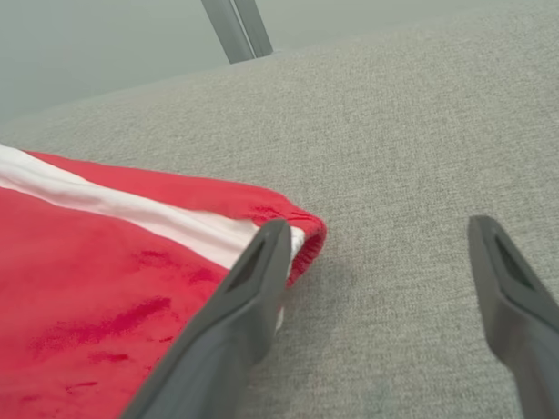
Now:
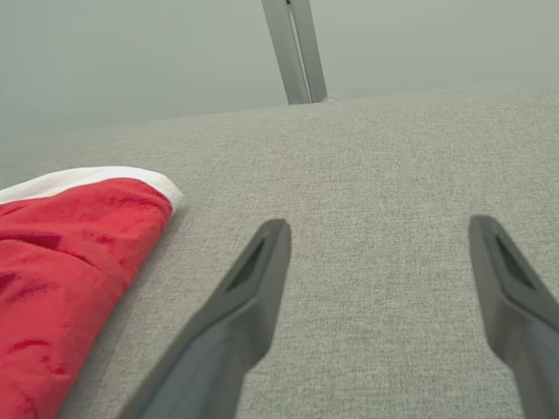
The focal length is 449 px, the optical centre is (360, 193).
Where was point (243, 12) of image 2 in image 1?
out of view
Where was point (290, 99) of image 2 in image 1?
[229, 56]
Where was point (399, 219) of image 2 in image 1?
[323, 215]
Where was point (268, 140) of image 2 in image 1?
[171, 118]
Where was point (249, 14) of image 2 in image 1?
out of view
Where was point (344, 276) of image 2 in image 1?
hidden
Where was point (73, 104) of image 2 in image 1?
out of view
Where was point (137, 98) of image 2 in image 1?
[59, 79]
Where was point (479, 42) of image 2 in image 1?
out of view
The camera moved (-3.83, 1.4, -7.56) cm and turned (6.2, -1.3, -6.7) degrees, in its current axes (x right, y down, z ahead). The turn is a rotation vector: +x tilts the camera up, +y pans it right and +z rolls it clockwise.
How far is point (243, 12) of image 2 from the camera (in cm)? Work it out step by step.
Match in image 1: out of view, so can't triangulate
Estimated depth ≈ 72.7 cm
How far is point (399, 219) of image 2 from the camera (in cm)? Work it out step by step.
Match in image 1: (323, 215)
Lens distortion: small
Corrected for the turn = (323, 215) rotated by (-6.2, 1.3, 6.7) degrees = (328, 260)
Disparity in x = 328 − 399 = -71 px
Pixels from centre = 328 − 360 = -32 px
Depth = (focal length × move right − pixels from centre × move ahead) / disparity = (449 × (-3.83) − (-32) × (-7.56)) / (-71) = (-1719.67 − 241.92) / (-71) = -1961.59 / (-71) = 27.6 cm
